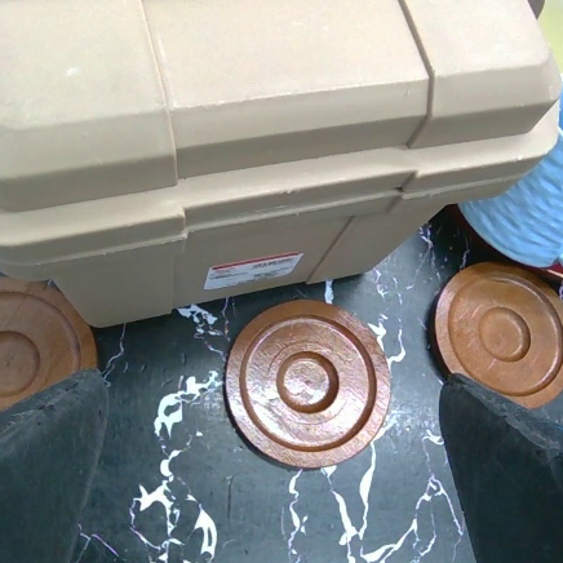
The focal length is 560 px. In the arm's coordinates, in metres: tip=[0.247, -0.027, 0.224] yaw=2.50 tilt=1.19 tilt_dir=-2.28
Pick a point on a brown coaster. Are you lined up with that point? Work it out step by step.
Brown coaster: at (307, 371)
Going straight down, the gripper lands at: (213, 444)
Gap right in the picture ~ 0.059 m
Gap up in the picture ~ 0.048 m
Picture right, in the arm's axes = (cos(yaw), sin(yaw)) = (cos(2.50), sin(2.50)) = (-0.801, 0.598)
Picture up, in the arm's axes = (-sin(yaw), cos(yaw)) = (-0.598, -0.801)
Move = gap right * picture right + gap up * picture up = 0.059 * (-0.801, 0.598) + 0.048 * (-0.598, -0.801) = (-0.076, -0.003) m
New position = tip + move = (0.247, -0.027) + (-0.076, -0.003) = (0.171, -0.030) m
Length of the move = sqrt((-0.076)**2 + (-0.003)**2) = 0.076 m
Lined up (within 0.02 m)? 0.076 >= 0.02, so no
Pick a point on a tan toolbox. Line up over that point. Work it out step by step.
Tan toolbox: at (182, 151)
Going straight down, the gripper lands at: (213, 444)
Gap right in the picture ~ -0.028 m
Gap up in the picture ~ 0.074 m
Picture right, in the arm's axes = (cos(yaw), sin(yaw)) = (cos(2.50), sin(2.50)) = (-0.801, 0.598)
Picture up, in the arm's axes = (-sin(yaw), cos(yaw)) = (-0.598, -0.801)
Move = gap right * picture right + gap up * picture up = -0.028 * (-0.801, 0.598) + 0.074 * (-0.598, -0.801) = (-0.022, -0.076) m
New position = tip + move = (0.247, -0.027) + (-0.022, -0.076) = (0.225, -0.103) m
Length of the move = sqrt((-0.022)**2 + (-0.076)**2) = 0.079 m
Lined up before moving (within 0.02 m)? 0.079 >= 0.02, so no
